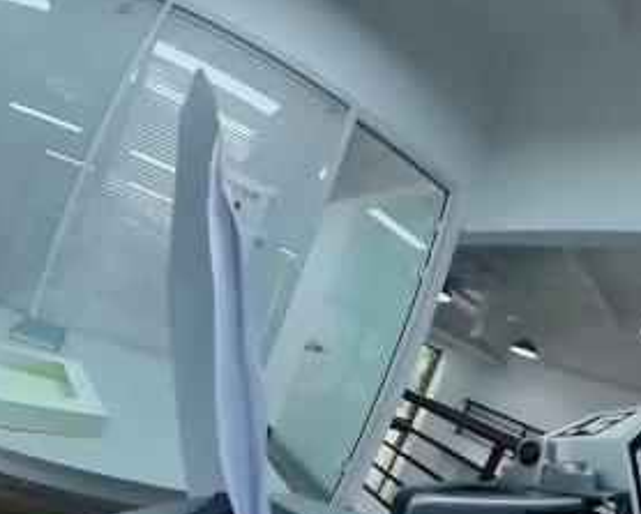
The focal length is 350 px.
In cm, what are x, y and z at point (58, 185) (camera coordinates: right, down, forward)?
(-109.6, -35.5, 124.6)

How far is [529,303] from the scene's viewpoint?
15.953 ft

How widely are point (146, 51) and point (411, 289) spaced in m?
2.041

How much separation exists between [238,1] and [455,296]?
170.84 inches

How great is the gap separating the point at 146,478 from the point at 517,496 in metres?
0.619

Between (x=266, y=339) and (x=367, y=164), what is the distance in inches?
48.28

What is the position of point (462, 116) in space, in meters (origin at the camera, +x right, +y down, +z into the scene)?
(1.030, -1.019, 2.502)

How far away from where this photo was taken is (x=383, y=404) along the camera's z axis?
2124 millimetres

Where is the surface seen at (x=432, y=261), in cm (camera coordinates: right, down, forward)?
(73.8, 2.0, 233.7)

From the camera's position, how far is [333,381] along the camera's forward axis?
6.678 ft

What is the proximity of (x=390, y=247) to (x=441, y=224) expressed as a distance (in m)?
0.431

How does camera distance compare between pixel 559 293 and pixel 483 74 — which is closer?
pixel 483 74

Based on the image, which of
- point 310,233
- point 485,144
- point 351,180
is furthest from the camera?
point 485,144

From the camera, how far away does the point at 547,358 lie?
476.6cm

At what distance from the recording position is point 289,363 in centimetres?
186.7

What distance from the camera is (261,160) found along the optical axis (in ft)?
5.678

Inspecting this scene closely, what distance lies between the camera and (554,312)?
15.465 feet

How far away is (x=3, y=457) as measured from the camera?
36.4cm

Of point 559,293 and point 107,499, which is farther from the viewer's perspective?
point 559,293

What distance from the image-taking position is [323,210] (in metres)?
1.891

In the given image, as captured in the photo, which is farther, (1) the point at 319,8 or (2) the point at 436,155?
(2) the point at 436,155

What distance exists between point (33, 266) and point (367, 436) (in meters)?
2.113

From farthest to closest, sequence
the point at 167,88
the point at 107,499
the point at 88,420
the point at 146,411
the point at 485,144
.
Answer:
the point at 485,144, the point at 167,88, the point at 146,411, the point at 88,420, the point at 107,499
